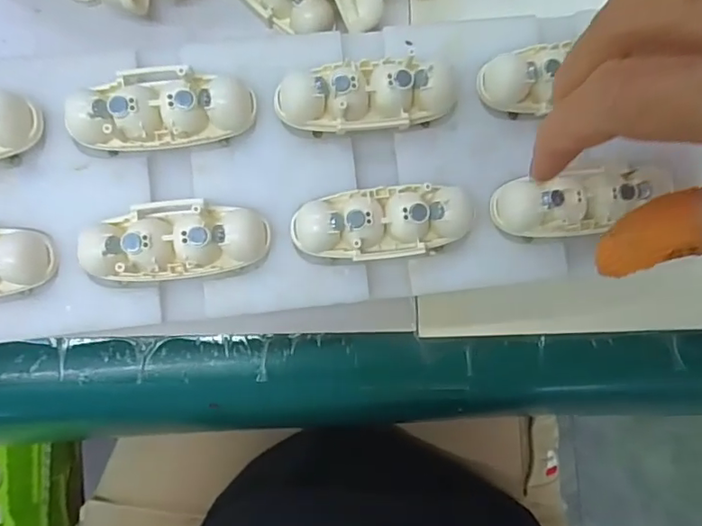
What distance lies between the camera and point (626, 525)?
3.508ft

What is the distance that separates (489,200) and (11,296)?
0.17 meters

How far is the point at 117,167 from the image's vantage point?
0.20m

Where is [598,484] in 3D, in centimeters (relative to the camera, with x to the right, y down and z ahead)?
(48.1, 43.0, 106.9)

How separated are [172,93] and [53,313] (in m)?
0.09

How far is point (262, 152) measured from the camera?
0.20 meters

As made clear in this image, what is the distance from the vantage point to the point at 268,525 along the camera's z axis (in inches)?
11.49

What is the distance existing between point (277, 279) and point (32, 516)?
382 mm

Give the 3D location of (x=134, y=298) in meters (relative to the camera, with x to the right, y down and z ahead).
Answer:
(-0.076, 0.012, 0.197)

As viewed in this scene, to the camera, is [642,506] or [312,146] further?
[642,506]

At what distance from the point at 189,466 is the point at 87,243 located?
0.20 metres

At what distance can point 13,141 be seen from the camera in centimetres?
18.8

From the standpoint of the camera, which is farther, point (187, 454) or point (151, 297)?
point (187, 454)

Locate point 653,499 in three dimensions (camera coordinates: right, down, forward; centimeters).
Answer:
(59.0, 46.0, 107.0)

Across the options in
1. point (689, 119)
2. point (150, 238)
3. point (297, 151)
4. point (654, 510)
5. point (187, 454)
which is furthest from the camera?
point (654, 510)

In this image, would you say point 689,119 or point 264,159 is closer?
point 689,119

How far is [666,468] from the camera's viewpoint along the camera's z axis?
1.06 meters

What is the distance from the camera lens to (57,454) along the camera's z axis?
0.47 metres

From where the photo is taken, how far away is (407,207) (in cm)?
18.8

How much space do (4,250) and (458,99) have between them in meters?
0.16

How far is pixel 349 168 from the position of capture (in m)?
0.20

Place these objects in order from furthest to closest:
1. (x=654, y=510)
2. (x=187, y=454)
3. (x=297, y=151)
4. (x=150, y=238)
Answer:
(x=654, y=510) > (x=187, y=454) > (x=297, y=151) > (x=150, y=238)

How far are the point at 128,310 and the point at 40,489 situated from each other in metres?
0.35
